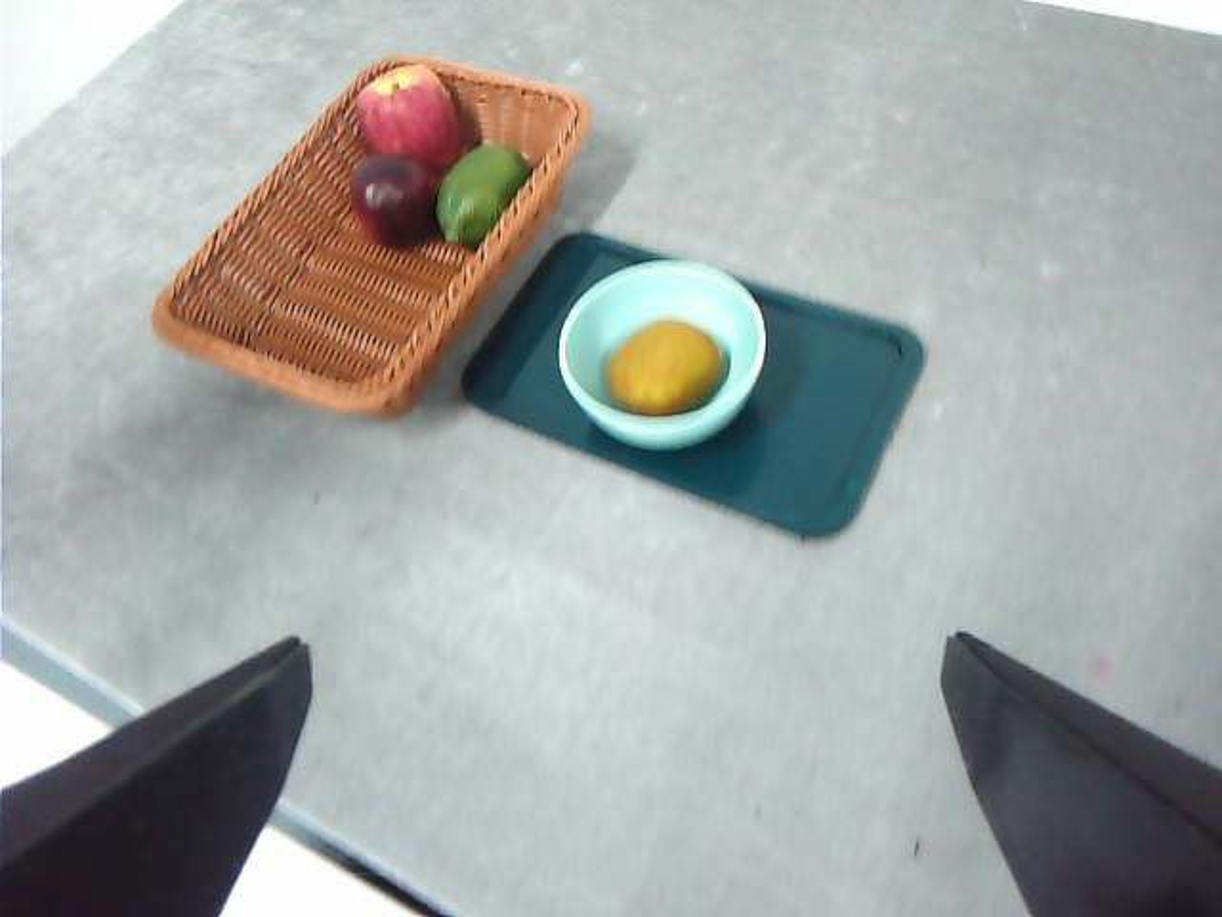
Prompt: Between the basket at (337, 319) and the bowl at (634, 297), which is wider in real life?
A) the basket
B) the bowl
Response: A

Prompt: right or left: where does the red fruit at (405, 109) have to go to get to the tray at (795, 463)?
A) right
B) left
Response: A

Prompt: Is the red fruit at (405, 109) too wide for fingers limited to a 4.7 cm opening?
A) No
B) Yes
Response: B

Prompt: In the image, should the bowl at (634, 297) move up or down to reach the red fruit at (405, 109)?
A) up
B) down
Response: A

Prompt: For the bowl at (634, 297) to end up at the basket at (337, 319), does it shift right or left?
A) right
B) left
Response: B

